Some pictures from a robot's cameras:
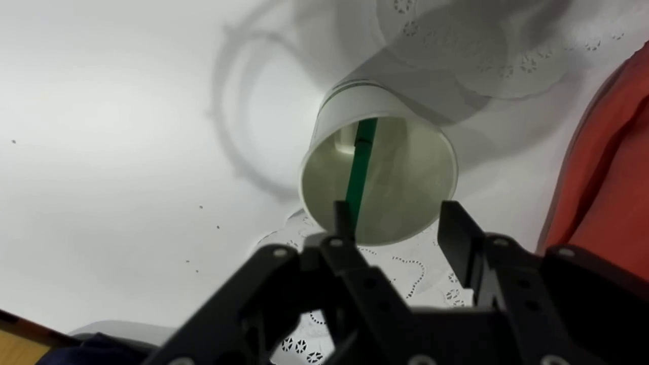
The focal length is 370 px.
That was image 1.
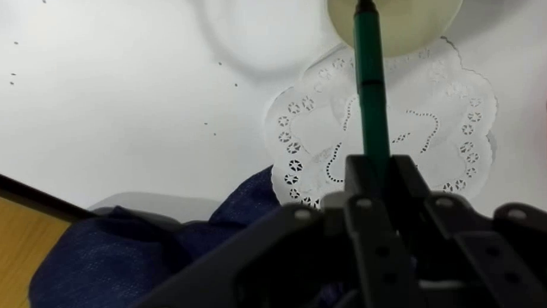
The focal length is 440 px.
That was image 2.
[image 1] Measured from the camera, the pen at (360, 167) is 0.226 m away.
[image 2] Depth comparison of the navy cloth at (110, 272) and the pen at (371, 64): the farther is the navy cloth.
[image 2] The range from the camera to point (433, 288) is 0.095 m.
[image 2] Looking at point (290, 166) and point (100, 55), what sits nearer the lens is point (100, 55).
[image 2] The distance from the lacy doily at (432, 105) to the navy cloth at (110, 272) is 0.362 m.
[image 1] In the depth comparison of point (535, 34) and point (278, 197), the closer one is point (535, 34).
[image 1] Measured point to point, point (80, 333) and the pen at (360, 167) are 0.387 m apart.
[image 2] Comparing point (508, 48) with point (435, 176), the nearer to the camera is point (508, 48).
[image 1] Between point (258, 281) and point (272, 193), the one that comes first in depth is point (258, 281).
